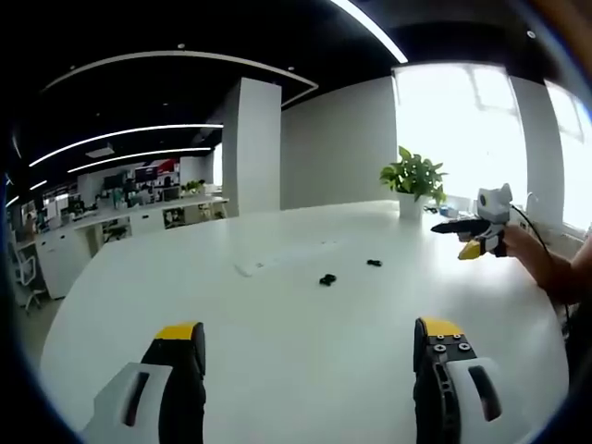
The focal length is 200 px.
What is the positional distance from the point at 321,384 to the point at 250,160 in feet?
8.168

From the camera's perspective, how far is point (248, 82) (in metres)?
1.936

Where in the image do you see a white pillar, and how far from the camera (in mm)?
(251, 144), 2230 mm

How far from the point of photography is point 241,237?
57.5 centimetres

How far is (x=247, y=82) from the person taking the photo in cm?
192.8

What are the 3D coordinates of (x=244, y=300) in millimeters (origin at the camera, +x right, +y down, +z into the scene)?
(-89, 100, 267)

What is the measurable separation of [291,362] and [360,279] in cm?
20.2

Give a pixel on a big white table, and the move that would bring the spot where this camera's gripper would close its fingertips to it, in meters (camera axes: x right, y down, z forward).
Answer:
(277,323), offset (-0.032, 0.061, 0.097)

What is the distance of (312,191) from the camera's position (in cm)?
323.5

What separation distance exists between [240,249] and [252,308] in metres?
0.250

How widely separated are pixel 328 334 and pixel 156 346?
0.182 metres

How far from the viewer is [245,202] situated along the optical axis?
2.386m

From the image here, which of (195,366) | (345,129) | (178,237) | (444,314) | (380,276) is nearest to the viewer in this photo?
(195,366)

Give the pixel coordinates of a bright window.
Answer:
(458, 129)

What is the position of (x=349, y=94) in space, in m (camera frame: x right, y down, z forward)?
(0.667, -2.073, 2.372)

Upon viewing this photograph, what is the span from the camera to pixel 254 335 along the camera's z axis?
7.78 inches

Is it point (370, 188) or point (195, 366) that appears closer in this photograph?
point (195, 366)

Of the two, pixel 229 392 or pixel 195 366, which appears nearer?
pixel 195 366

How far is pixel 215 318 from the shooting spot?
219 mm

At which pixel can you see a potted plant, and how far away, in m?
[415,183], 0.801 m

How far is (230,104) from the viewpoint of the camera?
2.132 m
